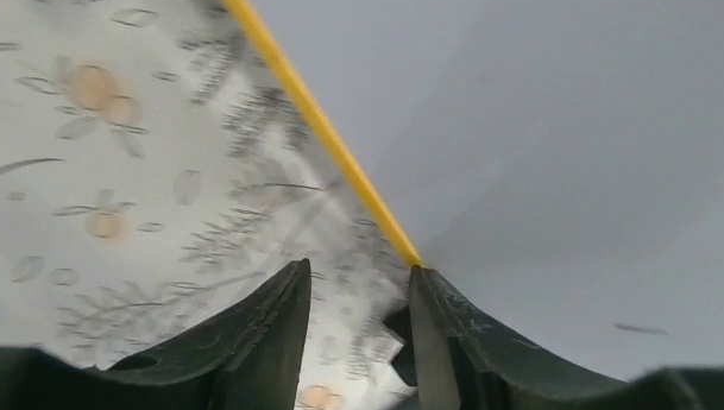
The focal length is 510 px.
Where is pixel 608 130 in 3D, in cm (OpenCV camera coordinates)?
(8.6, -2.6, 17.8)

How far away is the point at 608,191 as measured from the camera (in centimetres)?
18.6

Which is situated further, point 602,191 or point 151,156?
point 602,191

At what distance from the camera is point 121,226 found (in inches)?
6.40

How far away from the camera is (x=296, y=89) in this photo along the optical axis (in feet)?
0.519

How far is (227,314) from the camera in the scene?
10.2cm

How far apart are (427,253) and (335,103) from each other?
0.203 ft

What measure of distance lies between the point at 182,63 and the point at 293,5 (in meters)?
0.037

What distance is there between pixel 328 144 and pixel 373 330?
72 mm

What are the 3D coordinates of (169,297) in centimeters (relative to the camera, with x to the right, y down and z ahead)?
(-6.5, 3.2, 17.2)

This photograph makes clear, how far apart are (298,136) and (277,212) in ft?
0.086

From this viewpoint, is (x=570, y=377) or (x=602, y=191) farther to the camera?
(x=602, y=191)

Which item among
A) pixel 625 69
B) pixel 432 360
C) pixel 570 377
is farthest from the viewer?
pixel 625 69

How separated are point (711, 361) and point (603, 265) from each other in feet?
0.261

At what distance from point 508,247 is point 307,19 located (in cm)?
10.5

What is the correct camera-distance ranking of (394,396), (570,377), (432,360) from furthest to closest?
(394,396)
(432,360)
(570,377)

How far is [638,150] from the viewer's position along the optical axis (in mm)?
183

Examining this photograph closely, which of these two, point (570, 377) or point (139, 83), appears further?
point (139, 83)

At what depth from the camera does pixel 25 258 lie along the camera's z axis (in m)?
0.161

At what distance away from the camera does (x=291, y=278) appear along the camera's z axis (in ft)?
0.418

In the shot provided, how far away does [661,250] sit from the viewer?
19.7cm

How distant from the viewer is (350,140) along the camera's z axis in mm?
166

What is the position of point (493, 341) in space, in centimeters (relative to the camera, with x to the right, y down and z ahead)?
(2.3, 2.4, 8.8)
